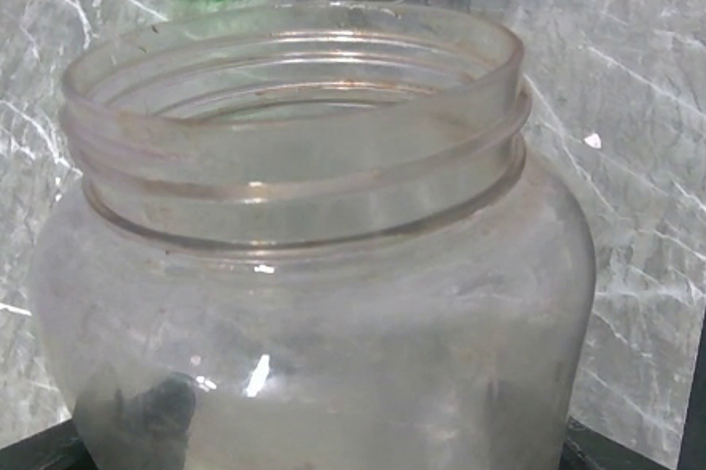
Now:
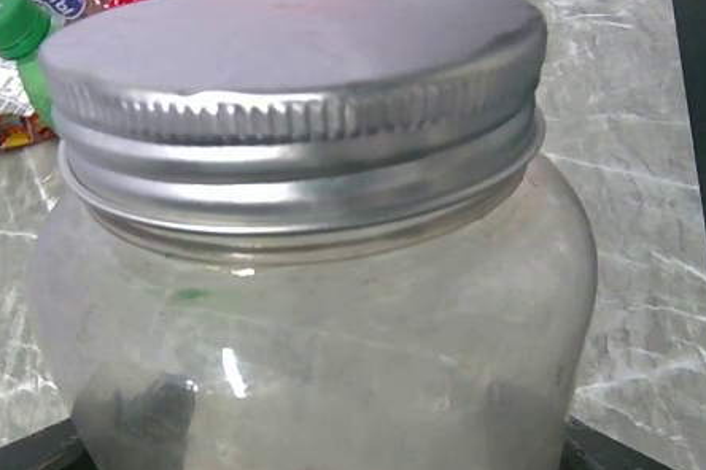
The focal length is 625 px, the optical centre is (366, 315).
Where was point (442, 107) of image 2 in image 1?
moved
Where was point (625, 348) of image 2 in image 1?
[625, 265]
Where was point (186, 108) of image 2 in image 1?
moved
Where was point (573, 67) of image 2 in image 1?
out of view
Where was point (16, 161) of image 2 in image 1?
out of view
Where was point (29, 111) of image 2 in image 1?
out of view
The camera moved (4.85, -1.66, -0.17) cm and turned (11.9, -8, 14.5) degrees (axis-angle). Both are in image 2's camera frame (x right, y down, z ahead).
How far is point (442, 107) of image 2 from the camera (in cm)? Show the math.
In image 1: it moved, so can't triangulate
Depth by eye ≈ 5.1 cm
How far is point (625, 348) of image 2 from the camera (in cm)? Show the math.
In image 1: (625, 265)
Lens distortion: small
Corrected for the turn = (625, 265) rotated by (-11.9, 8, -14.5) degrees = (726, 316)
Disparity in x = 726 - 625 = 101 px
Pixels from centre = 726 - 366 = 360 px
Depth = (focal length * move right - pixels from centre * move ahead) / disparity = (625 * 4.85 - 360 * (-0.17)) / 101 = (3031.25 - (-61.2)) / 101 = 3092.45 / 101 = 30.6 cm
